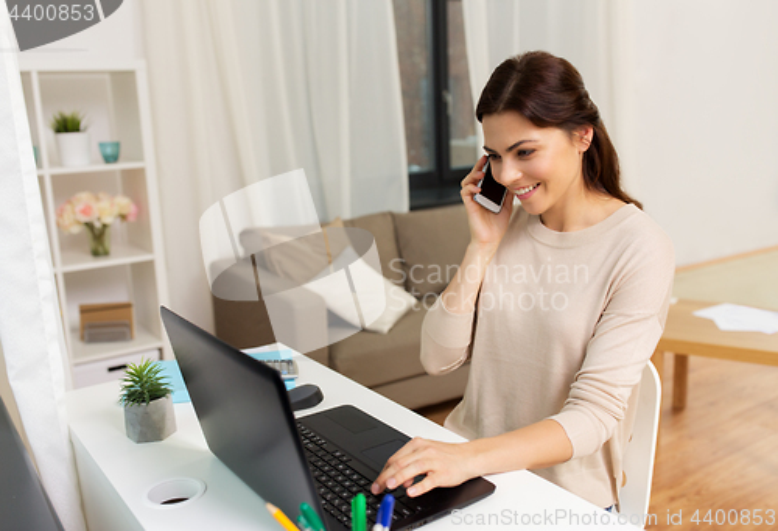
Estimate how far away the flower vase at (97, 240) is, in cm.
237.5
